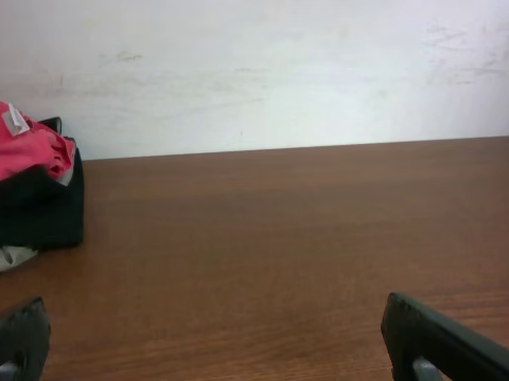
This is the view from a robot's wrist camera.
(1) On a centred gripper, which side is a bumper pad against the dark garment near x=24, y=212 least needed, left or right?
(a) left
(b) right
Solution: (b)
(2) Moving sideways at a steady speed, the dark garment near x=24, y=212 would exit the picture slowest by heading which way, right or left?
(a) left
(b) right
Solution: (b)
